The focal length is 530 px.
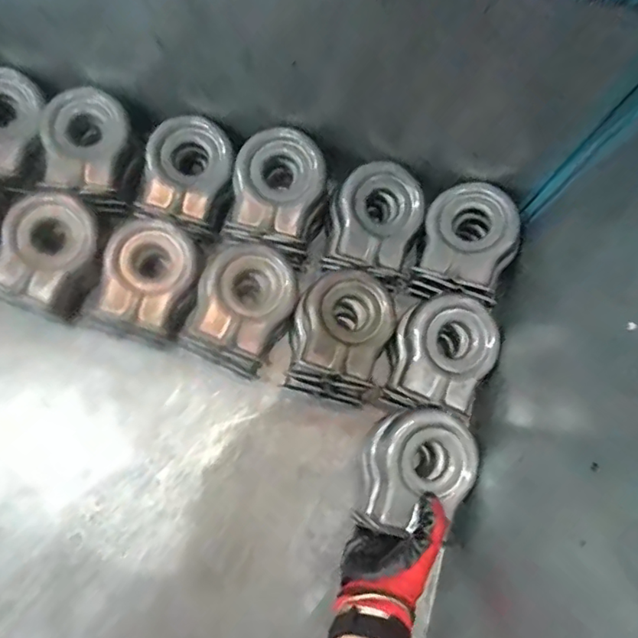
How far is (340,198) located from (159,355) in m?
0.279

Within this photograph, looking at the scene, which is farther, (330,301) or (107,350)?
(107,350)

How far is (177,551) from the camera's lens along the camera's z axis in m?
0.582

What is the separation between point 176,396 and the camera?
0.611m

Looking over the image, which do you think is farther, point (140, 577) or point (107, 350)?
point (107, 350)

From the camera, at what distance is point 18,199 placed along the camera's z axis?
1.938 feet

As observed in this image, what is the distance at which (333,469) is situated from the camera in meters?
0.609

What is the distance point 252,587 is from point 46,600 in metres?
0.217

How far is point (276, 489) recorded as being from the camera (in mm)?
606

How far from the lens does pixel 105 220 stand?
25.64 inches

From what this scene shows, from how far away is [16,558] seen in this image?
57.0cm

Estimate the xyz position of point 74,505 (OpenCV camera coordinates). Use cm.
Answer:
(-26.8, 20.5, 58.1)

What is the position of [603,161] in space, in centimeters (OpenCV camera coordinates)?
(23.2, -12.8, 43.0)

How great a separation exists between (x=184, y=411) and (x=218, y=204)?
0.242m

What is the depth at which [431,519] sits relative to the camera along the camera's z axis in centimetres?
48.7

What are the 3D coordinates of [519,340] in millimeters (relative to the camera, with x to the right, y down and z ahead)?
(207, 22, 548)

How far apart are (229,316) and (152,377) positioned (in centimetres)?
13.6

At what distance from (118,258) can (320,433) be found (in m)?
0.297

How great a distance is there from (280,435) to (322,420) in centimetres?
5.2

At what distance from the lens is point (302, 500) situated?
0.604 metres
